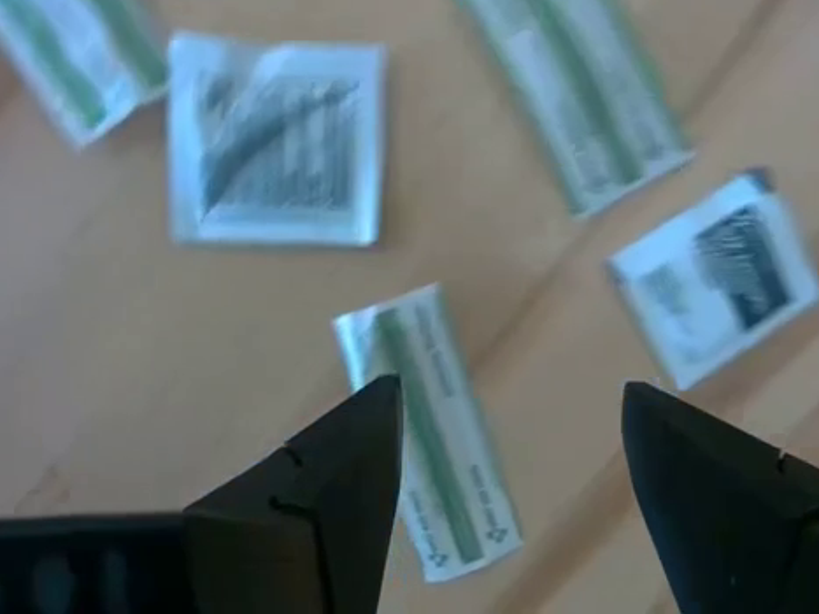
To wedge a folded napkin into the gap between the square packet at x=714, y=276 and the green-and-white strip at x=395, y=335, which side of the green-and-white strip should it go against, from the camera's view: right or left?
A. right B. left
Answer:
A.
Trimming the picture from its left side, which would disappear sooner: the square packet at x=714, y=276 or the green-and-white strip?
A. the square packet B. the green-and-white strip
Answer:
B.
